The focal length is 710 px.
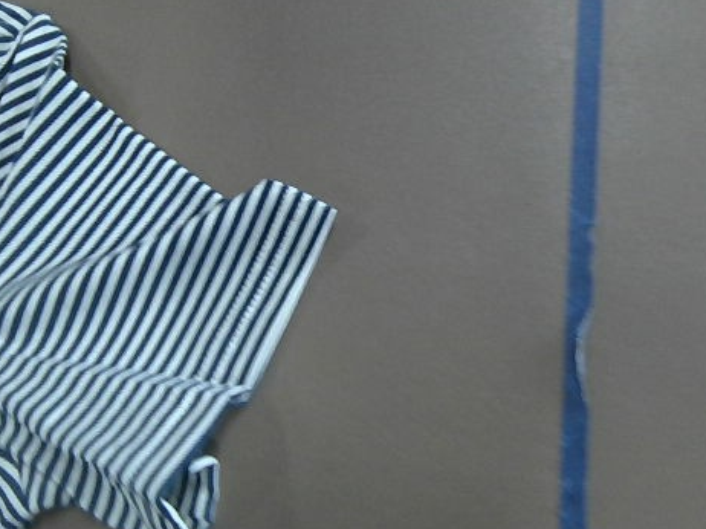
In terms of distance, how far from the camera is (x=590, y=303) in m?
0.270

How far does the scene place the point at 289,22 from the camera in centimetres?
31.0

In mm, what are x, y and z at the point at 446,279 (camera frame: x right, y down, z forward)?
(37, 6, 280)

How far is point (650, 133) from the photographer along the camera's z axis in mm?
279

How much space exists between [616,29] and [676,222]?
85mm

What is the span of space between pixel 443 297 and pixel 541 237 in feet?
0.149

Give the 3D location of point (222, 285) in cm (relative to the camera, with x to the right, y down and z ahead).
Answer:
(-5.3, 0.8, 29.2)

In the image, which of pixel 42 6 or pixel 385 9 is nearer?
pixel 385 9

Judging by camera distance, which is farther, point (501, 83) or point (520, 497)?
point (501, 83)

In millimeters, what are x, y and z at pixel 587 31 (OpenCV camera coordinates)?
(97, -97, 291)

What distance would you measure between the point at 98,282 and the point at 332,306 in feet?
0.326

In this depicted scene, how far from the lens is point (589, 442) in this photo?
0.855ft

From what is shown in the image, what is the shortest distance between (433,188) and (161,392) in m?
0.136

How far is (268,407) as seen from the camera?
0.922 feet

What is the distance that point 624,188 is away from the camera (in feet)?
0.907

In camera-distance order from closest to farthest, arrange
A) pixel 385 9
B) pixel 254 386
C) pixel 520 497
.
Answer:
pixel 520 497 → pixel 254 386 → pixel 385 9

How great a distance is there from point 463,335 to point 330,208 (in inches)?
2.94

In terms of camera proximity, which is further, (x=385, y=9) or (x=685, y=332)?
(x=385, y=9)

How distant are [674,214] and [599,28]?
8.4 centimetres

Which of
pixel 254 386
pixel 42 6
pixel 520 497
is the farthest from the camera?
pixel 42 6

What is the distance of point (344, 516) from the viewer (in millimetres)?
269

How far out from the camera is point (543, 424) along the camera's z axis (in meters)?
0.264

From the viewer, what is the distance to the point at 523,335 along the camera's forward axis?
0.271m
